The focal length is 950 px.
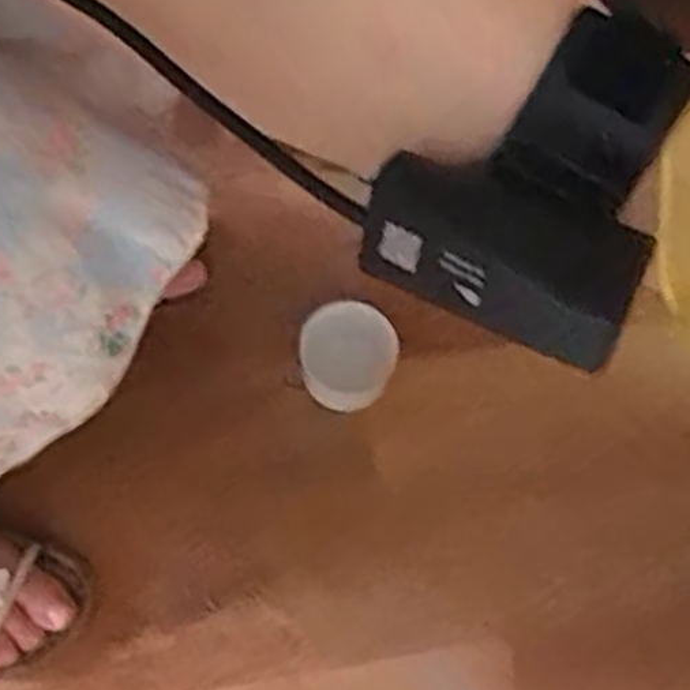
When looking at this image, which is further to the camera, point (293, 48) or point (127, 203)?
point (127, 203)

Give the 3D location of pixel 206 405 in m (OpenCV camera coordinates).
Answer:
(-0.094, 0.041, 0.648)

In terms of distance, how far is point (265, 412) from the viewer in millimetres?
653

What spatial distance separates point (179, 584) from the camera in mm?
609

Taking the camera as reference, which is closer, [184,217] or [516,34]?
[516,34]

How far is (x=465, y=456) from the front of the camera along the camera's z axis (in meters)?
0.655

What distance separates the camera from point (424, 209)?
23.1 cm

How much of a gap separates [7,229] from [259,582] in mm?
384

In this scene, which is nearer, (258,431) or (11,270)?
(11,270)

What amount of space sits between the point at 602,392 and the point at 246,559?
267 mm

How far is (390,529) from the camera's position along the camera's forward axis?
637 millimetres

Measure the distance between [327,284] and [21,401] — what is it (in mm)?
358

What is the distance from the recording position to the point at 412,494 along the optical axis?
646mm

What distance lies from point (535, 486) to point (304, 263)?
8.68 inches

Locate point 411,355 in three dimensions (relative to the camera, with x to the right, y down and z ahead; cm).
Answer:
(4.7, 0.7, 67.1)

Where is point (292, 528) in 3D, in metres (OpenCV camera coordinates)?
(-0.035, 0.121, 0.628)

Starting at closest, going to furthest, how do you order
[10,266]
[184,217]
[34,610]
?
[10,266], [184,217], [34,610]

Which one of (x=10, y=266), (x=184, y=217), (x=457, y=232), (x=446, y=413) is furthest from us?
(x=446, y=413)

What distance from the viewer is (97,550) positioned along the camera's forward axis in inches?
24.03

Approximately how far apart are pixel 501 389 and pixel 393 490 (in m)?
0.104

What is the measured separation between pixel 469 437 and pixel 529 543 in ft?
0.269

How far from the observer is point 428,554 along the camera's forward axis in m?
0.631

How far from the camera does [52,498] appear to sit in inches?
24.22
